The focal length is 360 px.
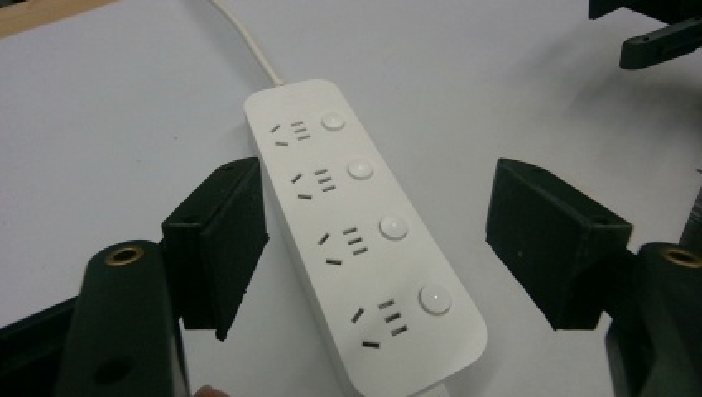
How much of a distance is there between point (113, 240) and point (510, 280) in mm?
235

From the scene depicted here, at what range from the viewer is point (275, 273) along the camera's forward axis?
20.4cm

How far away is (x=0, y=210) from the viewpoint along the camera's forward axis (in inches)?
8.56

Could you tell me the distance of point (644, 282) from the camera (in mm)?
67

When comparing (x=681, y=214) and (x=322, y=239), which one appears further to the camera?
(x=681, y=214)

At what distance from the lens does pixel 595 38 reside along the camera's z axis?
0.378 m

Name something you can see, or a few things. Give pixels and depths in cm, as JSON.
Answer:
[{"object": "strip", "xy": [365, 240], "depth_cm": 18.5}]

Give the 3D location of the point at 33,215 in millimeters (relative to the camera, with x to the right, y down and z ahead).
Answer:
(-193, 10, 217)

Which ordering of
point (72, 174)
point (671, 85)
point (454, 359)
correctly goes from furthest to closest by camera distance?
point (671, 85) → point (72, 174) → point (454, 359)

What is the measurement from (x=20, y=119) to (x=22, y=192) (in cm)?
7.5

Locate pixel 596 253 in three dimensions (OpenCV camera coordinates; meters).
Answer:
(0.052, 0.012, 0.076)

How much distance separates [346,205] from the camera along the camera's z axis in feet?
0.648

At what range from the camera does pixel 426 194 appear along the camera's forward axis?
0.244 m

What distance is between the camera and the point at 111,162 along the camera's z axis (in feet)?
0.799

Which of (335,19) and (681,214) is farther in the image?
(335,19)

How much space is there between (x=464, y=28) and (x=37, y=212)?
394mm

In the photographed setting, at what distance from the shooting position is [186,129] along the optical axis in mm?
266

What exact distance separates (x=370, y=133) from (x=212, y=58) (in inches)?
6.36
